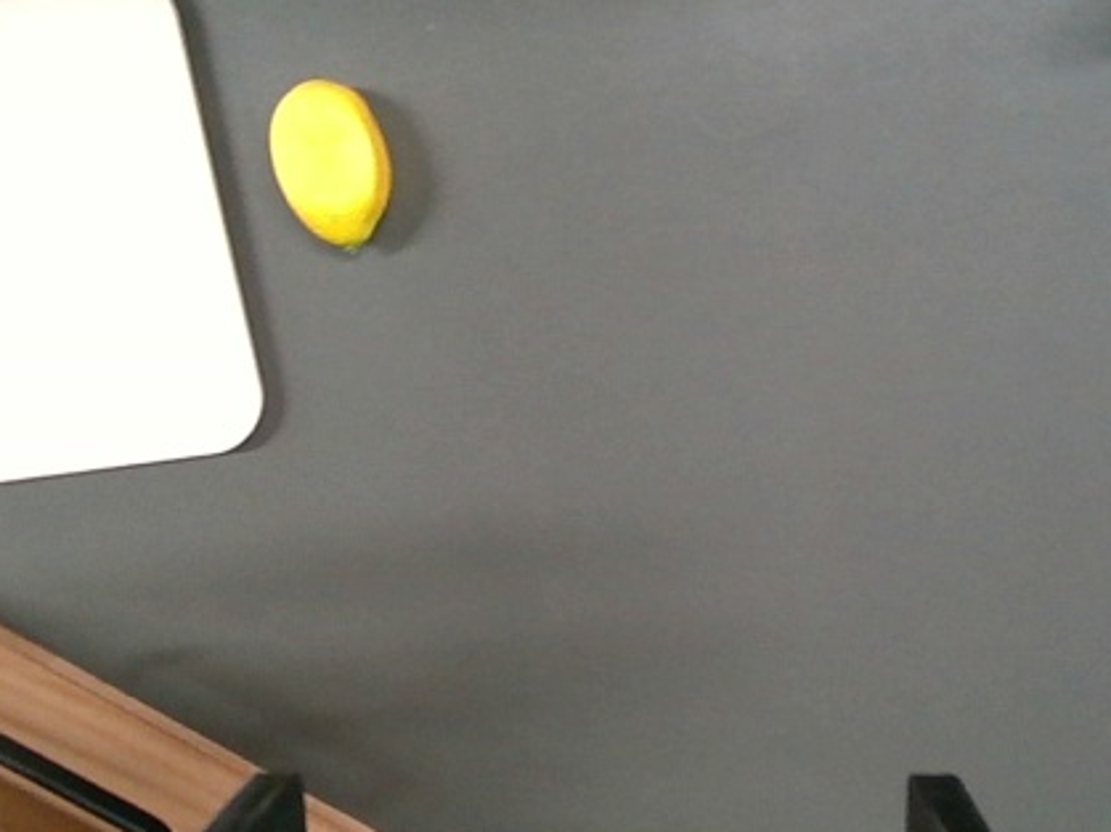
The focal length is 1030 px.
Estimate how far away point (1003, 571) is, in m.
0.606
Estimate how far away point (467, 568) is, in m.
0.611
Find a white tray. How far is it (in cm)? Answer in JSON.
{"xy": [19, 290], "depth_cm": 57.5}
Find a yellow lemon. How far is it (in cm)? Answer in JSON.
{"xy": [332, 165], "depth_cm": 52.1}
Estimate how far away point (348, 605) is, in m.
0.618
